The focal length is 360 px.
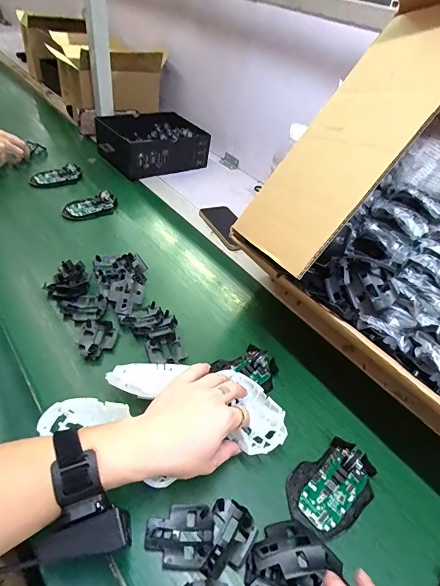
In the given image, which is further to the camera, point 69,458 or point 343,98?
point 343,98

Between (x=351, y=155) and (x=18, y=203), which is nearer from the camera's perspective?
(x=351, y=155)

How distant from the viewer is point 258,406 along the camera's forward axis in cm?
44.2

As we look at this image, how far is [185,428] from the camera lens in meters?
0.344

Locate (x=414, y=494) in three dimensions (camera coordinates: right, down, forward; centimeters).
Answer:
(22.3, 23.1, 41.0)

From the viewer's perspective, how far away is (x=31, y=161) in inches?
34.04

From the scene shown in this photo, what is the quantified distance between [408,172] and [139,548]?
21.91 inches

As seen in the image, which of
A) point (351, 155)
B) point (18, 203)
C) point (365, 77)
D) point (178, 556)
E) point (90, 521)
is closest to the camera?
point (90, 521)

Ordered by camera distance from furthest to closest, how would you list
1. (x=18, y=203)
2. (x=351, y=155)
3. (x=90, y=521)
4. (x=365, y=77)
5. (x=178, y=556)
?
(x=18, y=203)
(x=365, y=77)
(x=351, y=155)
(x=178, y=556)
(x=90, y=521)

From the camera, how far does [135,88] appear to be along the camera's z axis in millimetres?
960

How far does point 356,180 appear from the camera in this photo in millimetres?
373

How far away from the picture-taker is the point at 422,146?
1.625 feet

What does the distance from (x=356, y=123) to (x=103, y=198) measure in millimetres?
526

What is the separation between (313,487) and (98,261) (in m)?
0.464

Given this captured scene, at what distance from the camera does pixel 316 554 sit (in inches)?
13.38

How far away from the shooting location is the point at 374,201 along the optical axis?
0.469m

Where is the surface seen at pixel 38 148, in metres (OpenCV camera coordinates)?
(-0.445, -0.352, 0.876)

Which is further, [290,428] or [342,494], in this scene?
[290,428]

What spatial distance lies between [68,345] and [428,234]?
1.619ft

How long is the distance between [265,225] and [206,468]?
29.0 centimetres

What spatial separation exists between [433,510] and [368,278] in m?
0.269

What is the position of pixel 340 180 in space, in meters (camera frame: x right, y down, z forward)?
(0.130, -0.122, 0.389)

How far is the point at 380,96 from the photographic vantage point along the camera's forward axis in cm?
40.1
